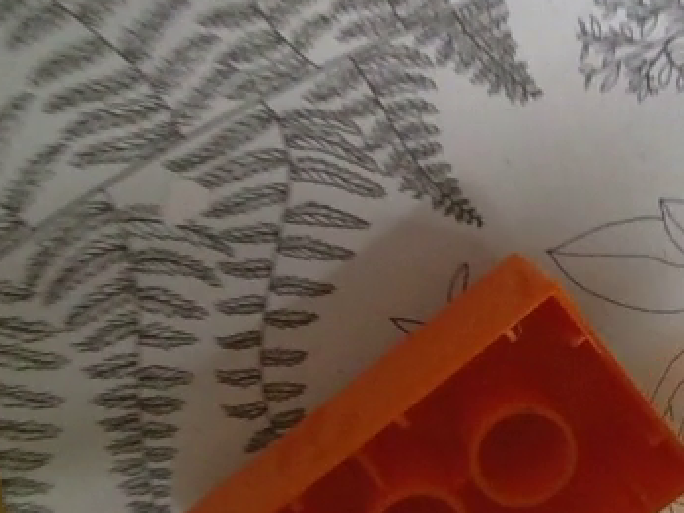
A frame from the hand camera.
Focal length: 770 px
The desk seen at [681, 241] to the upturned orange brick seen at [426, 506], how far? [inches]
I'd say 2.1 in.
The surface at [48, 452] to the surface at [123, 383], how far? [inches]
I'd say 0.6 in.
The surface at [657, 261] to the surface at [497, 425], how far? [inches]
I'd say 1.4 in.
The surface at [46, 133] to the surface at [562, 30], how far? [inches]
I'd say 2.8 in.
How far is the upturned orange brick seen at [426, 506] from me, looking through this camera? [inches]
Its depth is about 3.8 in.
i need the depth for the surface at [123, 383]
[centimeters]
About 11.2 cm from the camera.
